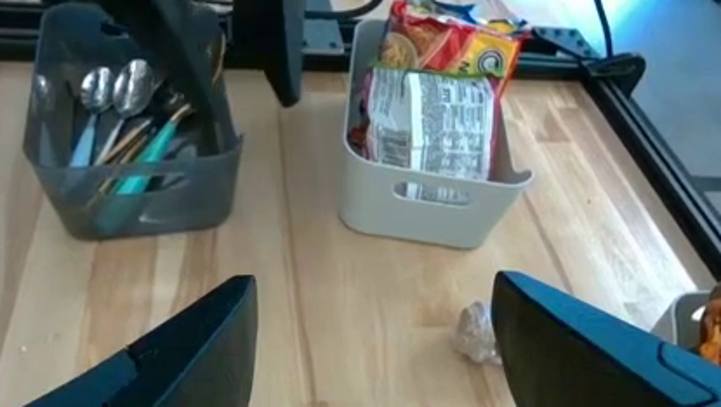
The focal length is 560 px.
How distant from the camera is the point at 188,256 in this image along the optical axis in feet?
1.323

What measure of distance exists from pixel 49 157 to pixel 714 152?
7.516 feet

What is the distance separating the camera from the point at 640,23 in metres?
2.717

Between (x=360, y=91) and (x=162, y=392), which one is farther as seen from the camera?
(x=360, y=91)

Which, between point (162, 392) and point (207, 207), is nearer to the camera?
point (162, 392)

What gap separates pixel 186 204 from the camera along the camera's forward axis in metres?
0.390

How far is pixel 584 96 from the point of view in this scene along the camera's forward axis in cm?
63.4

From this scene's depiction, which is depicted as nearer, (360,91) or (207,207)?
(207,207)

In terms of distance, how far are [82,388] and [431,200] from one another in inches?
14.11

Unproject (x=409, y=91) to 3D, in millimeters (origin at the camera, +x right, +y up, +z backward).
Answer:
(36, 84, -428)

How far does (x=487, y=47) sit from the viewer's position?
44.8cm

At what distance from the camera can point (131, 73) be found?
0.491m

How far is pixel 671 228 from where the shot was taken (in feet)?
1.680

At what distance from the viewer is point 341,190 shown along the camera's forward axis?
43.3cm

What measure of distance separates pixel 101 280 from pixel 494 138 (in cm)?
30.2

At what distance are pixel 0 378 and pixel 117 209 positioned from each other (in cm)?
12.3

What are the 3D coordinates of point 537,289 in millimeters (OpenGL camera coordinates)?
(31, -15, -102)

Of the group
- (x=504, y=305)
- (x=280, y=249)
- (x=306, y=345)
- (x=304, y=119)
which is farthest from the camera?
(x=304, y=119)

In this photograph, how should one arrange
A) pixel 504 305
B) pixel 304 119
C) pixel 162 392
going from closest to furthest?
1. pixel 162 392
2. pixel 504 305
3. pixel 304 119

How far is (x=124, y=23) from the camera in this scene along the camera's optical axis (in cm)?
23.7

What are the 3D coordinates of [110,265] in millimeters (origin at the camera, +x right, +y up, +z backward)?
(-175, -43, -386)

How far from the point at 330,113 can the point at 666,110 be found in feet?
6.941
